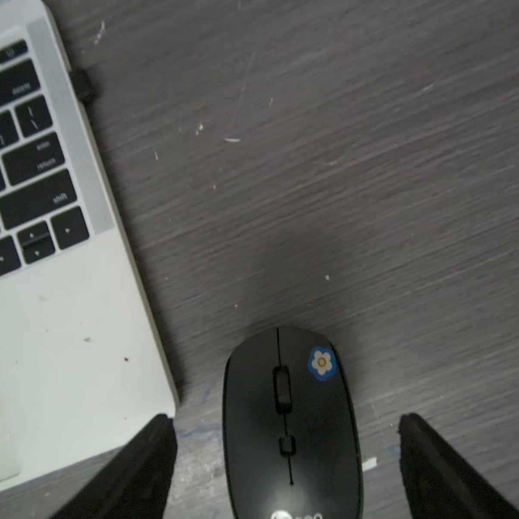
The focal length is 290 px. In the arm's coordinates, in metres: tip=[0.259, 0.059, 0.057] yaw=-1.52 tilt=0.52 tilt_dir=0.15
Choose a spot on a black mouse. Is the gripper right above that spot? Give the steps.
Black mouse: at (291, 438)
Where the gripper would land: (295, 410)
Offset right in the image ≈ -0.001 m
Offset up in the image ≈ -0.009 m
Image right, in the arm's axes = (cos(yaw), sin(yaw)) = (cos(-1.52), sin(-1.52)) = (0.051, -0.999)
Image up, in the arm's axes = (-sin(yaw), cos(yaw)) = (0.999, 0.051)
Move = offset right × image right + offset up × image up = -0.001 × (0.051, -0.999) + (-0.009) × (0.999, 0.051) = (-0.009, 0.001) m
New position = tip + move = (0.259, 0.059) + (-0.009, 0.001) = (0.250, 0.060) m
Length of the move = √((-0.009)² + 0.001²) = 0.009 m
Lined up (within 0.02 m)? 0.009 < 0.02, so yes
